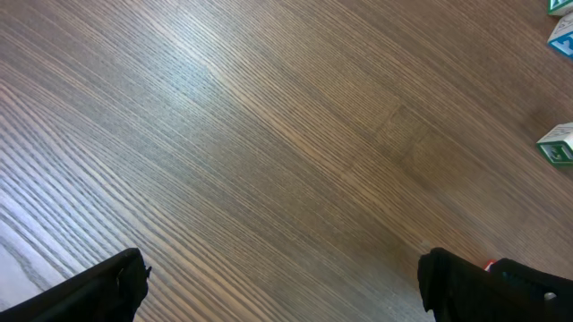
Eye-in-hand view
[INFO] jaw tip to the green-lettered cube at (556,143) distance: 31.3 cm
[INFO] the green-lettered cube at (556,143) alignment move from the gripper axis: 25.3 cm right and 3.2 cm down
